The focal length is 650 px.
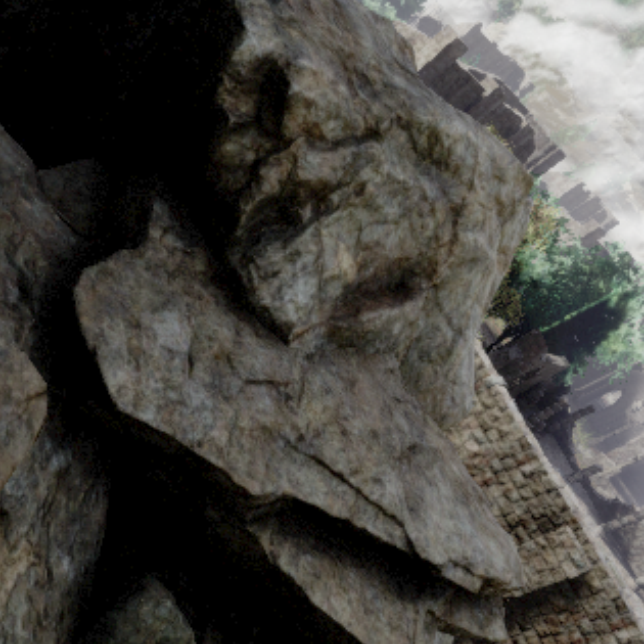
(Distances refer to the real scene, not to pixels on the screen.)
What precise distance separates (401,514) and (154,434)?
270 cm

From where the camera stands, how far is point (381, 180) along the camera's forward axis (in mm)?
5895

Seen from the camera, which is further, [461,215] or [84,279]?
[461,215]

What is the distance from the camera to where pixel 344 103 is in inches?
210

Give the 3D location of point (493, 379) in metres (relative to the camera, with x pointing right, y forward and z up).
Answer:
(5.61, 23.41, -1.85)

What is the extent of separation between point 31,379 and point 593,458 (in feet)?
208

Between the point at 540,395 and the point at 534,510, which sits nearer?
the point at 534,510

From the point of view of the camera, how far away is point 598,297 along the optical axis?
46.5 m

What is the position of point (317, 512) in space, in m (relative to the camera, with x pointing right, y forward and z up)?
(-0.07, 5.01, -1.40)

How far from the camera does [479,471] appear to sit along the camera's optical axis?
2336cm

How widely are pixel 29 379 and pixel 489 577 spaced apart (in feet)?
17.5

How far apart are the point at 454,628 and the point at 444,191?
4253 millimetres

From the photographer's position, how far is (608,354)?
4423cm

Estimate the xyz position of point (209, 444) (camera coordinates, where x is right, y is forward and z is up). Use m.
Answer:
(-0.73, 4.12, -0.76)

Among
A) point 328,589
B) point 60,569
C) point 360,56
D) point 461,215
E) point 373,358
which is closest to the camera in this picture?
point 60,569

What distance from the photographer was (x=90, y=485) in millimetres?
4034

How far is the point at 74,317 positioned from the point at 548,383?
47100 millimetres

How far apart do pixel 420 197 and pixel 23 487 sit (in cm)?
477

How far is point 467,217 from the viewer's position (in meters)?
7.58

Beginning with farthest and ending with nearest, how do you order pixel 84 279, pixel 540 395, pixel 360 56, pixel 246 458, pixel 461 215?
pixel 540 395 → pixel 461 215 → pixel 360 56 → pixel 246 458 → pixel 84 279

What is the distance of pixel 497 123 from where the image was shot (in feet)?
142

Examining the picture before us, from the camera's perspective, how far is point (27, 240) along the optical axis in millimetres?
3786

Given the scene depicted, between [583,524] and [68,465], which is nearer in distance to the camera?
[68,465]
